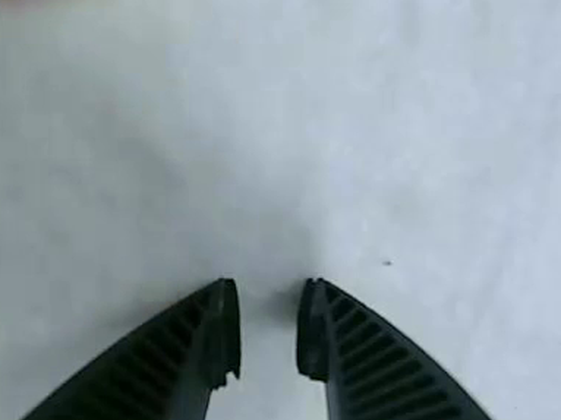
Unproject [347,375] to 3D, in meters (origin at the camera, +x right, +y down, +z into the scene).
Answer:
(0.010, 0.026, 0.102)

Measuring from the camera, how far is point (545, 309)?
0.167 meters

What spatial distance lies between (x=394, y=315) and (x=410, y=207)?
2.7 cm

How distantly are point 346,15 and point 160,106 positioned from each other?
43 mm

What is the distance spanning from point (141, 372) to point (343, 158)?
2.71 inches

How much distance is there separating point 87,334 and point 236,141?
0.173 feet

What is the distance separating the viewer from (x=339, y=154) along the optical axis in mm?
146

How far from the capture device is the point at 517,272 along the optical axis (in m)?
0.163

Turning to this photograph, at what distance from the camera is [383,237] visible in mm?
153

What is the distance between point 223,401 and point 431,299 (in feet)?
0.183

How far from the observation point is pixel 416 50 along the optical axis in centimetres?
14.4

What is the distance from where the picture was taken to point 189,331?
11.3 centimetres

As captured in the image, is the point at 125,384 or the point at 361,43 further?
the point at 361,43

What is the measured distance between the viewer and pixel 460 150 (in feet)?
0.494

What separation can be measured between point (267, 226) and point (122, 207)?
3.2cm

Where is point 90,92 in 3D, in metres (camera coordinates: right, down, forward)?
(-0.038, -0.024, 0.132)

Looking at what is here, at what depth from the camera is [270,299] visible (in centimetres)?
15.1

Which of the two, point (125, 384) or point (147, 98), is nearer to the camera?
point (125, 384)

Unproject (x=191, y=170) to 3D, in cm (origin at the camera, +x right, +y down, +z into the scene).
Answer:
(-1.9, -0.8, 14.0)

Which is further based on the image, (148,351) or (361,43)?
(361,43)

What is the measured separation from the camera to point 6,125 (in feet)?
0.429
